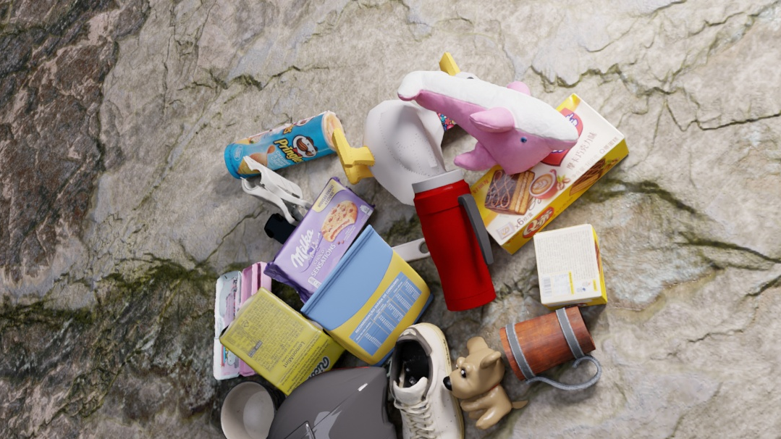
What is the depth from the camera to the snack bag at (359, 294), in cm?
99.4
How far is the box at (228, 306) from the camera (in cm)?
120.8
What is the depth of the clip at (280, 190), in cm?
118.3
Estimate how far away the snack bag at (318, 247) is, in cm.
112.3
